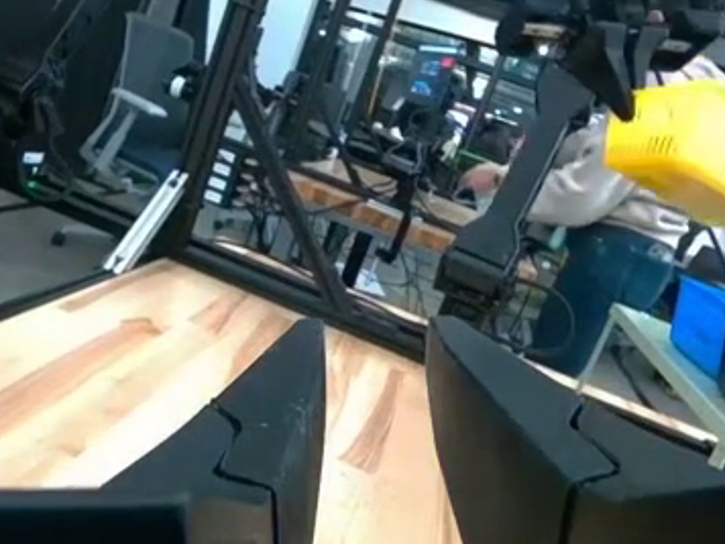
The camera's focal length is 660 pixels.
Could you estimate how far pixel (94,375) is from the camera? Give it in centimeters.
49.0 cm

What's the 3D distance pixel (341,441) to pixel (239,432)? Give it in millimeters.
482 mm

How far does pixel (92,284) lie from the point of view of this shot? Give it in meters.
0.658 m

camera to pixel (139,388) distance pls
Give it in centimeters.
49.8 cm

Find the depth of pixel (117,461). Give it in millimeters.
407 mm

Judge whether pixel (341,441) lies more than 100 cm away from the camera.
No

